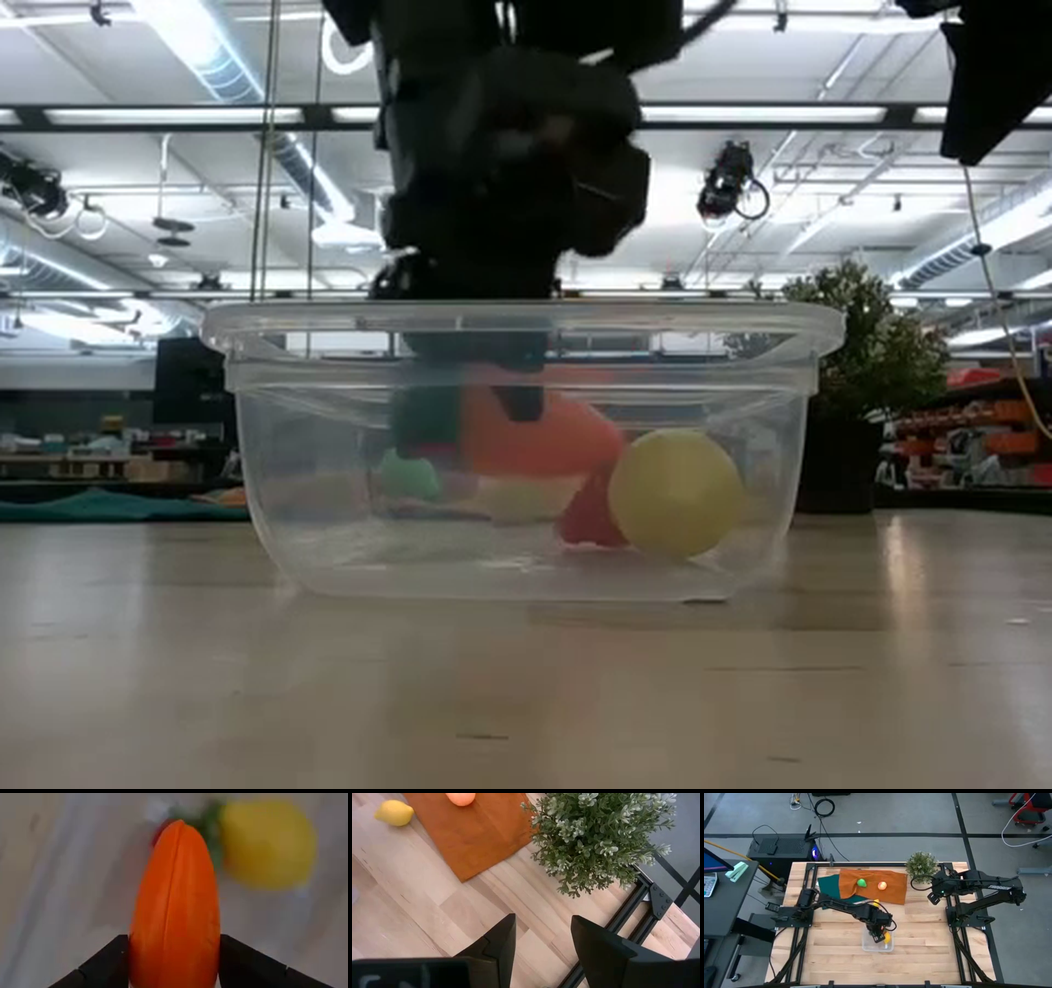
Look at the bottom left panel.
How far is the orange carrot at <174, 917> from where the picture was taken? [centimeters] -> Roughly 9.0 centimeters from the viewpoint.
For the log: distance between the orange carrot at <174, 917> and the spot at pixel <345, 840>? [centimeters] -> Just about 14.9 centimeters.
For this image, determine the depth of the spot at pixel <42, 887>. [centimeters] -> The depth is 13.5 centimeters.
